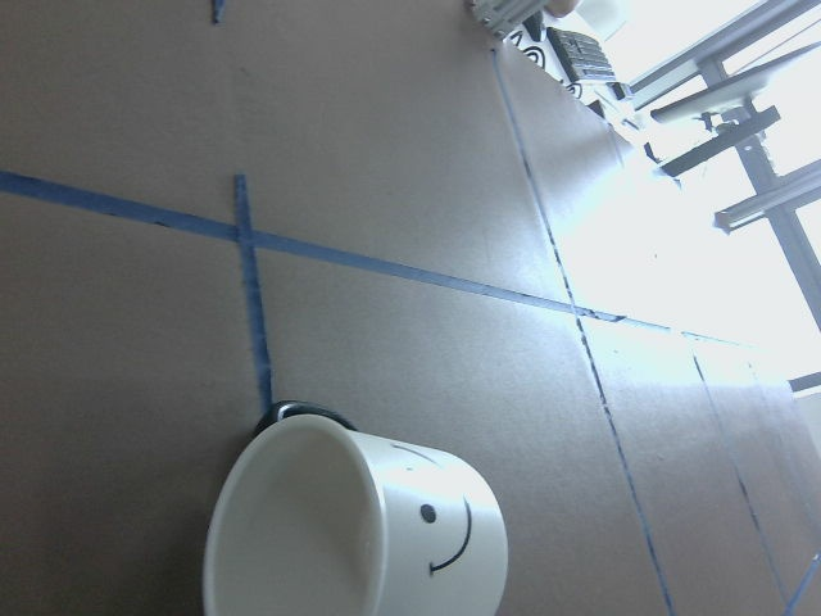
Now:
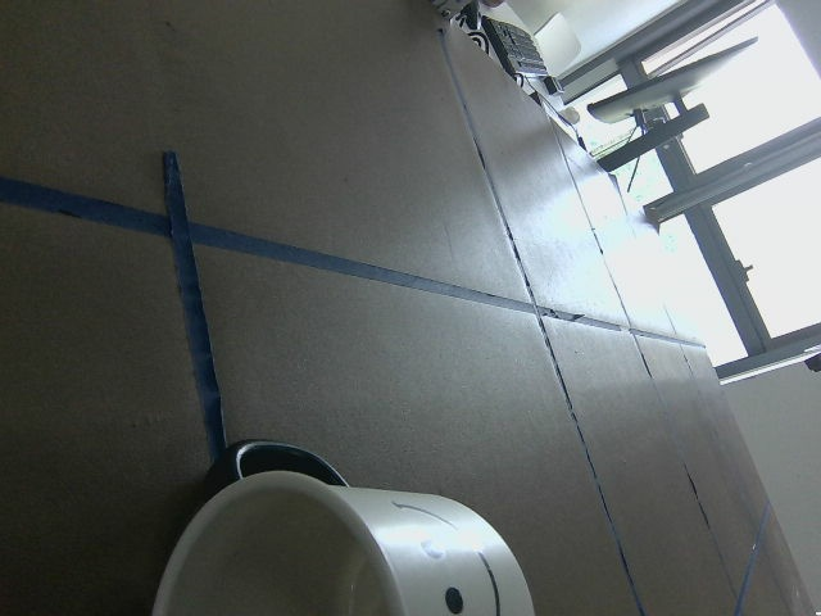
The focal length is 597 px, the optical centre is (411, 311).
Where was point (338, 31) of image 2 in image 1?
[389, 60]
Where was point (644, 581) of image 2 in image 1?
[672, 571]
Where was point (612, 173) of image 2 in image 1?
[677, 178]
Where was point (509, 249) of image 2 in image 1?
[550, 253]
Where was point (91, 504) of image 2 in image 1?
[173, 438]
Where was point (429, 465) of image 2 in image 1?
[451, 439]
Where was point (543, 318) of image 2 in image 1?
[581, 318]
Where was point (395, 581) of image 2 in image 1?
[379, 494]
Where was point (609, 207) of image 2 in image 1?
[670, 212]
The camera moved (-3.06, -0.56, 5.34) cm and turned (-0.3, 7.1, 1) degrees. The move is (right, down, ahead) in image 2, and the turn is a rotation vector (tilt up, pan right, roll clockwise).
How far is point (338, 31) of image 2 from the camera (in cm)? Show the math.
In image 1: (389, 60)
Lens distortion: small
With the camera's turn undone = (389, 60) rotated by (0.3, -7.1, -1) degrees = (310, 54)
Parallax in x = 310 − 338 = -28 px
Pixels from centre = 310 − 411 = -101 px
Depth = (focal length × move right − pixels from centre × move ahead) ÷ parallax = (597 × (-3.06) − (-101) × 5.34) ÷ (-28) = (-1826.82 − (-539.34)) ÷ (-28) = -1287.48 ÷ (-28) = 46.0 cm
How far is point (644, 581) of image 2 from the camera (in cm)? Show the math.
In image 1: (672, 571)
Lens distortion: small
With the camera's turn undone = (672, 571) rotated by (0.3, -7.1, -1) degrees = (592, 552)
Parallax in x = 592 − 644 = -52 px
Pixels from centre = 592 − 411 = 181 px
Depth = (focal length × move right − pixels from centre × move ahead) ÷ parallax = (597 × (-3.06) − 181 × 5.34) ÷ (-52) = (-1826.82 − 966.54) ÷ (-52) = -2793.36 ÷ (-52) = 53.7 cm
